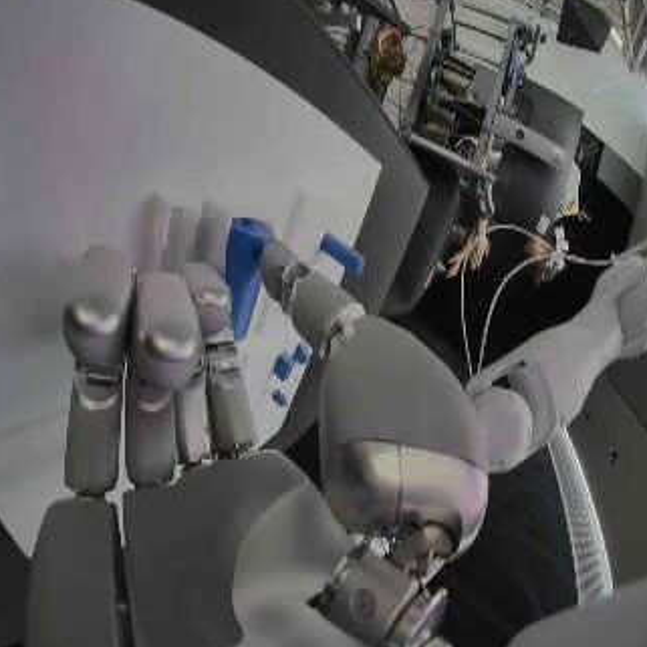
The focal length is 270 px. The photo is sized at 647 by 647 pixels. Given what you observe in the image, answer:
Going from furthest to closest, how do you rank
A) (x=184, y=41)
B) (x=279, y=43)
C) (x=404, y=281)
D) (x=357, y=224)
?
(x=404, y=281) → (x=357, y=224) → (x=279, y=43) → (x=184, y=41)

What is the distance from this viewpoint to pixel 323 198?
21.8 cm

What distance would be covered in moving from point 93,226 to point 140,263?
29mm

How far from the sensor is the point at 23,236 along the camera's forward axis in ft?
0.179

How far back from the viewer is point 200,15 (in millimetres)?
76

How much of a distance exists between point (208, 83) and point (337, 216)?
17.7cm

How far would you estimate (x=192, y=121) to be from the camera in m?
0.097

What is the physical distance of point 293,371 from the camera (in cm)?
36.9

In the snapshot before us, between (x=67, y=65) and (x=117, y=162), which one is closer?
(x=67, y=65)

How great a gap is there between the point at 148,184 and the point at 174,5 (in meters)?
0.065

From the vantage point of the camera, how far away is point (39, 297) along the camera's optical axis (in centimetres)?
6.9

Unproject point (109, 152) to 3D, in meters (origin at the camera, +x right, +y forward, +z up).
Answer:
(-0.079, 0.072, 0.053)

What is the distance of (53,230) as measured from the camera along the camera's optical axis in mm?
65

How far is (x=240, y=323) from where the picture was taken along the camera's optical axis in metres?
0.157

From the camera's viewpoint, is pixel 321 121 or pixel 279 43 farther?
pixel 321 121

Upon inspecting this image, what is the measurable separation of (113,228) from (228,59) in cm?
8.3

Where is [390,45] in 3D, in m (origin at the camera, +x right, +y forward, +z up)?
(0.424, 1.135, 1.150)

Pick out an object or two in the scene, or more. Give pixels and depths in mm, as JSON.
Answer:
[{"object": "board", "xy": [45, 140], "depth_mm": 49}]
